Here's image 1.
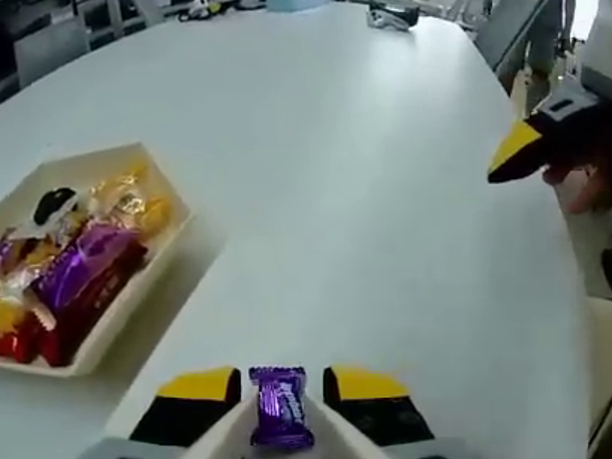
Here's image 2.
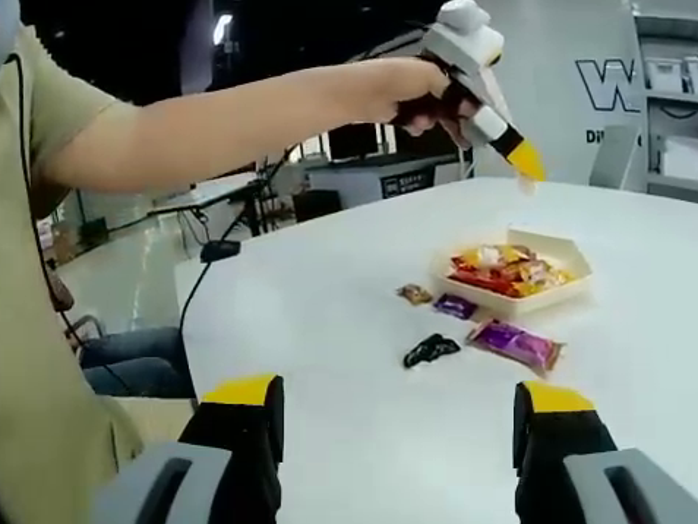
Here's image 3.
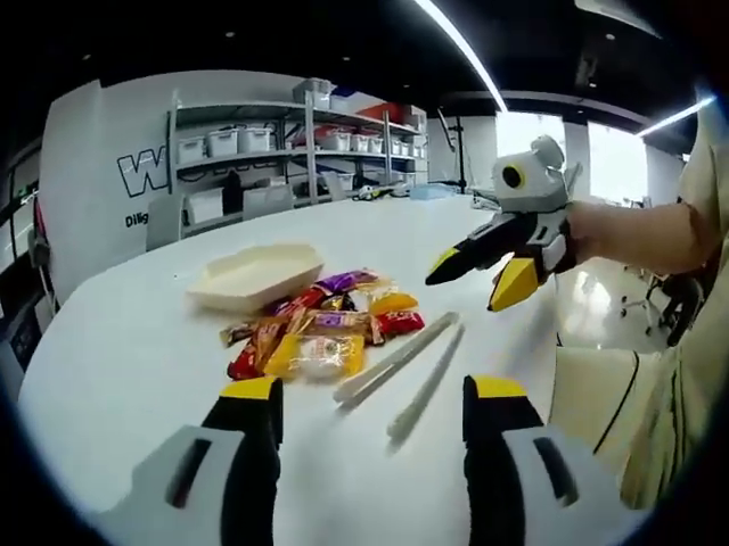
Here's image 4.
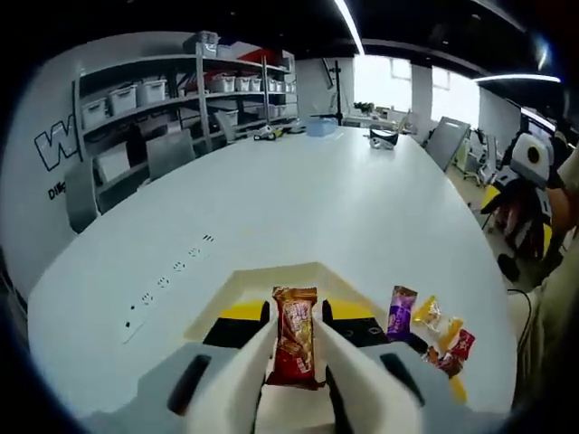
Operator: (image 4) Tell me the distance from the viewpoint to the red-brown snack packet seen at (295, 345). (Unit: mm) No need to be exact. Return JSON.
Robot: {"estimate_mm": 87}
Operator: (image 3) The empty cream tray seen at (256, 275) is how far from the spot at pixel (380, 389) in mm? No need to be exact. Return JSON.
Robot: {"estimate_mm": 282}
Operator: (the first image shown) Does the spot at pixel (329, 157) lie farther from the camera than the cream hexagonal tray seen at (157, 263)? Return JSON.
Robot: {"estimate": true}
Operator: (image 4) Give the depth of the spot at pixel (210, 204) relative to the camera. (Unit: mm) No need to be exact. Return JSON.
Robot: {"estimate_mm": 450}
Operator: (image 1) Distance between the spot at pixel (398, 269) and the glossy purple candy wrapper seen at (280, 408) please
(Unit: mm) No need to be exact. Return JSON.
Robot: {"estimate_mm": 111}
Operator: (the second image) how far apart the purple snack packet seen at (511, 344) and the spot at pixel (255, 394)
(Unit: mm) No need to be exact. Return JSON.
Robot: {"estimate_mm": 216}
